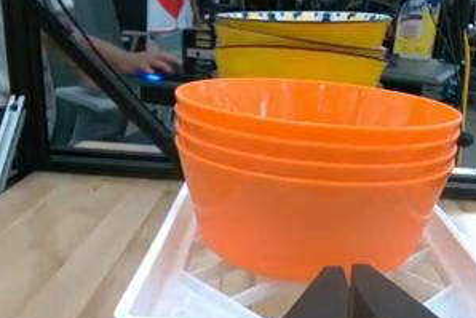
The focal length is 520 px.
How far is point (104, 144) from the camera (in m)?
0.852
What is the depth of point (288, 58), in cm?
30.3
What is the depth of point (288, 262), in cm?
19.2
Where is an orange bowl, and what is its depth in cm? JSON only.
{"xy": [285, 226], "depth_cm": 18.5}
